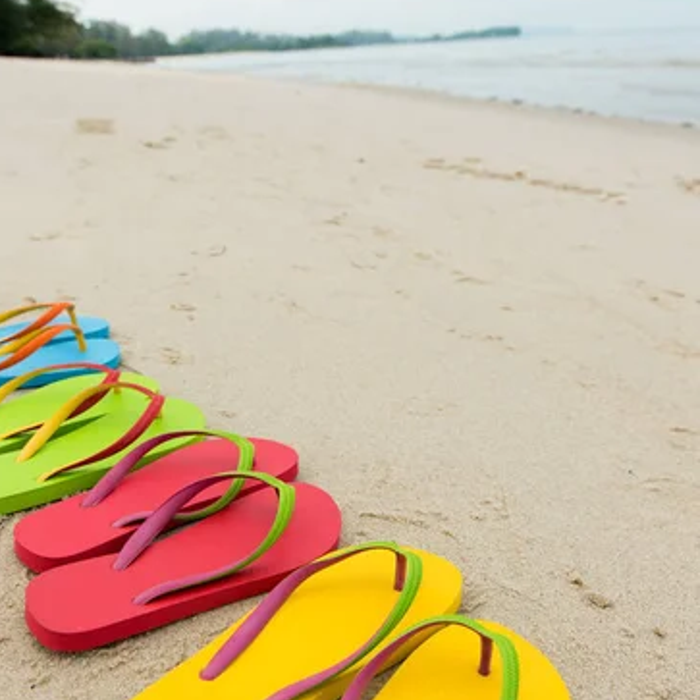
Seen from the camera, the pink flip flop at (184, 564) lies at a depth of 63.3 cm.
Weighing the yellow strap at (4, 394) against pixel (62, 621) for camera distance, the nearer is pixel (62, 621).
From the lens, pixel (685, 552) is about 68.1 cm away.
